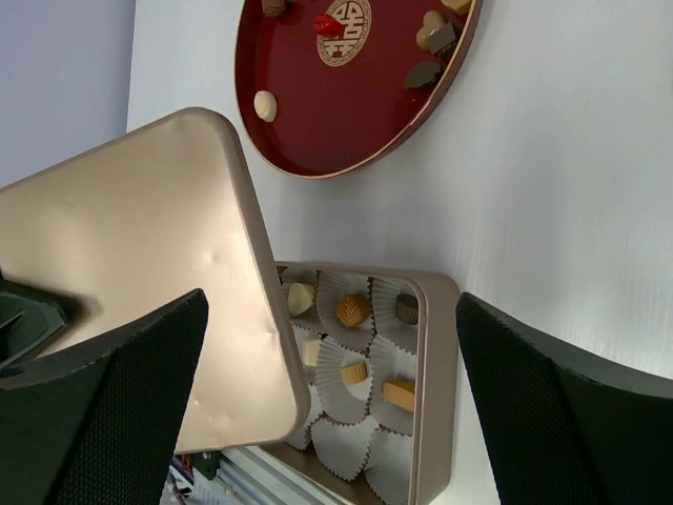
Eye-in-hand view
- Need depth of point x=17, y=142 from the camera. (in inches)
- 26.1 inches
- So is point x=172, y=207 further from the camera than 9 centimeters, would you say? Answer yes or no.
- yes
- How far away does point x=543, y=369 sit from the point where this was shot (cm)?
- 8.8 centimeters
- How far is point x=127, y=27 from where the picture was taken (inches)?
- 29.9 inches
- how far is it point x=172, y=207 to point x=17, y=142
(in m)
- 0.643 meters
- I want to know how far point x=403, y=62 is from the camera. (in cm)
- 35.6 centimeters
